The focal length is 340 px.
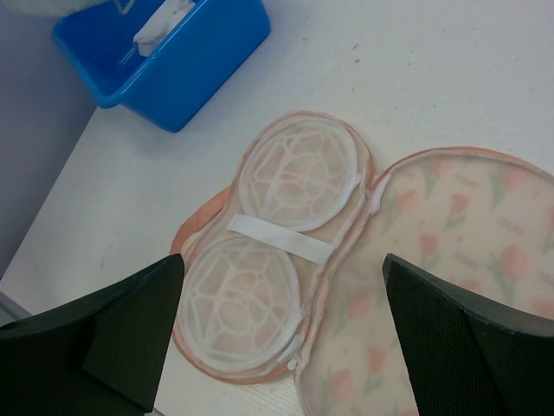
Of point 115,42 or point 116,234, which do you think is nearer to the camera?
point 116,234

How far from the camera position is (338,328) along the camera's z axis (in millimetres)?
328

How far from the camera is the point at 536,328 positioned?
6.9 cm

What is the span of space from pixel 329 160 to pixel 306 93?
0.146 metres

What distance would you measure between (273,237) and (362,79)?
23.8cm

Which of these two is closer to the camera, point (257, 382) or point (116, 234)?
point (257, 382)

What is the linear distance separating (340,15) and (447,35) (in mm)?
168

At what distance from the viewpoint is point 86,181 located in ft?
2.072

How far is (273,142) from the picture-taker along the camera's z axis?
43.9 centimetres

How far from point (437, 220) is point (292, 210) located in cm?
14.5

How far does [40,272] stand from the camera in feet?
1.932

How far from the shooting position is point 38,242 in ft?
2.063

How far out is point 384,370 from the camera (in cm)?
29.7

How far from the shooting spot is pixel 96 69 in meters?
0.619

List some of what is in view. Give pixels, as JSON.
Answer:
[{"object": "white band", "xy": [279, 237]}]

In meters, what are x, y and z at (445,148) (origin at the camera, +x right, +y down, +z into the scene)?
(0.166, -0.067, 0.348)

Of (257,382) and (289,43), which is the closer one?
(257,382)

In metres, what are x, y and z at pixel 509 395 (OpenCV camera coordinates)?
(0.045, 0.036, 0.066)
